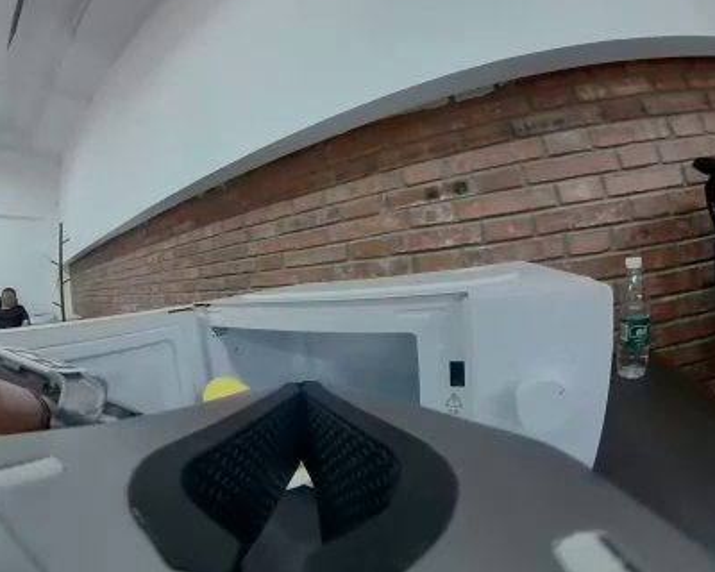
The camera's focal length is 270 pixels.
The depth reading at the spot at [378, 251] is 0.732 m.
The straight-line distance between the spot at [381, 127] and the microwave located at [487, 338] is 0.678 m.
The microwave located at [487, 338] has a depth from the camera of 0.189 m.
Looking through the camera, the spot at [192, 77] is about 0.810 m away.
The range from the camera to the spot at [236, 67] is 0.706 m.
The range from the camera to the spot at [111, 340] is 0.227 m.
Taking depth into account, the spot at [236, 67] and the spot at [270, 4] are 0.268 m apart.
